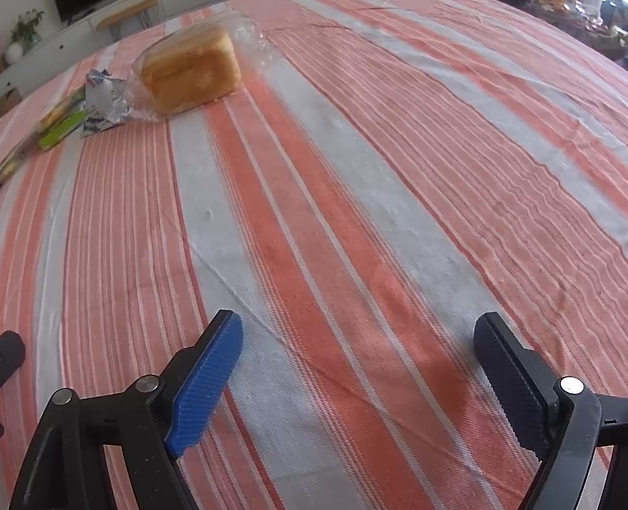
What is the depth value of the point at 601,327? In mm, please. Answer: 101 millimeters
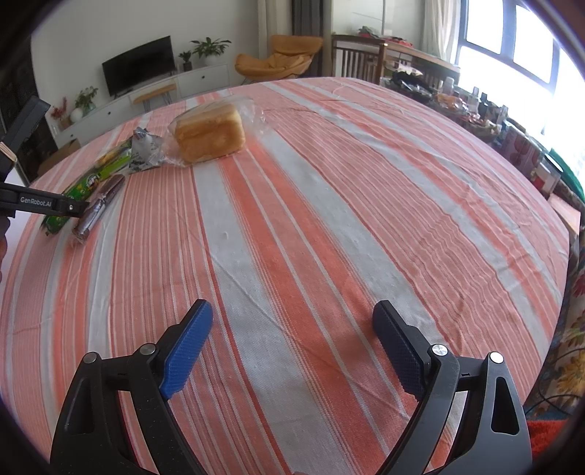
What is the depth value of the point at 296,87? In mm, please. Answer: 423 millimeters
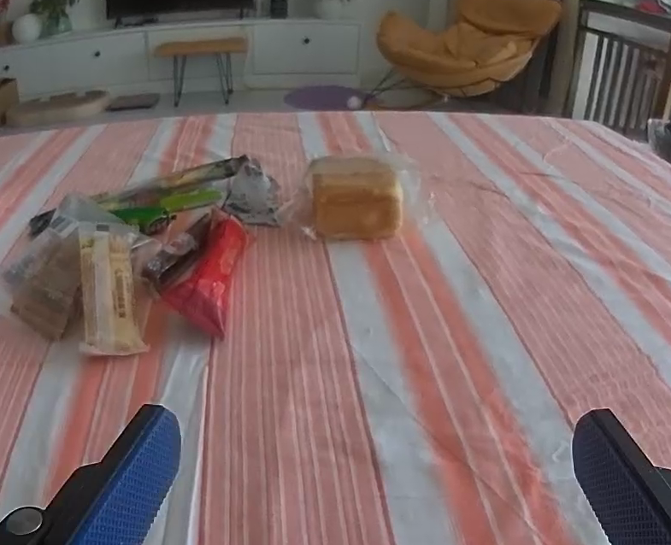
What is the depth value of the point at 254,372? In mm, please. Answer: 292 millimeters
